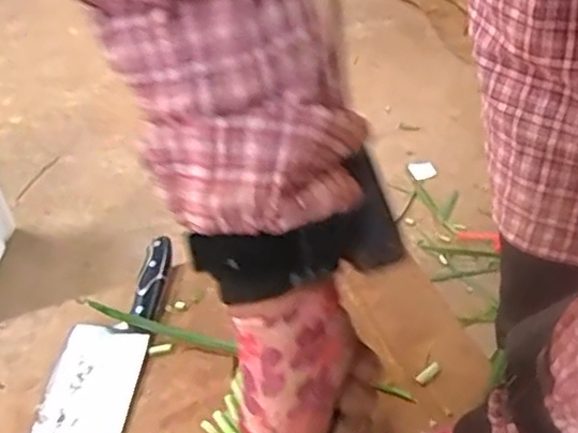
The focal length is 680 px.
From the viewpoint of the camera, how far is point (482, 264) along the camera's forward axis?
116.1 cm

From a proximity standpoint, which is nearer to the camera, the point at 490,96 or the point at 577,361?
the point at 577,361

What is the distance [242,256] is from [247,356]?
2.10 inches

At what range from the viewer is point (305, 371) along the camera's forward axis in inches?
13.23

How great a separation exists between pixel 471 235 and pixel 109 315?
2.538 ft

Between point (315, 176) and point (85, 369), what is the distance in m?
0.37

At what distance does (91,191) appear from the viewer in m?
1.56

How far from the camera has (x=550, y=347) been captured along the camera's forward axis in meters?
0.30

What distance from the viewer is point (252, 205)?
11.72 inches

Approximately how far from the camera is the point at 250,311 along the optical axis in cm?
32.8

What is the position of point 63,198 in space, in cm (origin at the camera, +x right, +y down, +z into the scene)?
(-48.0, -3.1, 155.0)

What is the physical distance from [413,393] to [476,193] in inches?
33.39

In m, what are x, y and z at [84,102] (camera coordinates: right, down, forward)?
(-0.523, -0.288, 1.889)

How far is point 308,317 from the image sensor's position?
336mm

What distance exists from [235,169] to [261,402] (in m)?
0.12

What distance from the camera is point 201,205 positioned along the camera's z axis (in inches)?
12.08

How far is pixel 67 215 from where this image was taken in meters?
1.49

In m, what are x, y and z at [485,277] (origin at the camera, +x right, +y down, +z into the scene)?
(0.338, 0.104, 1.131)

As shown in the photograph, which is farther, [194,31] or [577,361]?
[194,31]

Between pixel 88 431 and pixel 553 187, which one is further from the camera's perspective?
pixel 88 431

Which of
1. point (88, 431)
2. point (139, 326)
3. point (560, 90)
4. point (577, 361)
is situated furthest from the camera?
point (139, 326)

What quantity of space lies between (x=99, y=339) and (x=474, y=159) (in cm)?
95.1

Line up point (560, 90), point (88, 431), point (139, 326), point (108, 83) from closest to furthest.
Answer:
point (560, 90)
point (88, 431)
point (139, 326)
point (108, 83)
